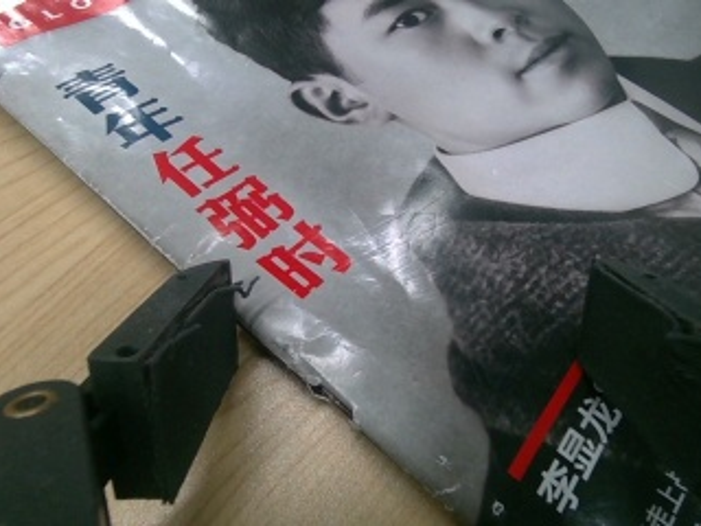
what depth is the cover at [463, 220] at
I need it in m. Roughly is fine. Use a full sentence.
In camera coordinates, the cover at [463, 220] has a depth of 0.12 m.

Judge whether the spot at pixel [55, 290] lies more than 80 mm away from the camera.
Yes

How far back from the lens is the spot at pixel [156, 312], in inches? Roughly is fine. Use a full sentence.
From where the picture was taken, the spot at pixel [156, 312] is about 3 in away.

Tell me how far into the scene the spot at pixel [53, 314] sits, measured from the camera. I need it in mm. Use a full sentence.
Measured from the camera, the spot at pixel [53, 314] is 107 mm away.

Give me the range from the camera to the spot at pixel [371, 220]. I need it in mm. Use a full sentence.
The z-distance from the camera to the spot at pixel [371, 220] is 116 mm.

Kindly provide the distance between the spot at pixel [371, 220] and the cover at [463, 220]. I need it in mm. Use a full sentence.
The vector from the spot at pixel [371, 220] to the cover at [463, 220] has a length of 23 mm.

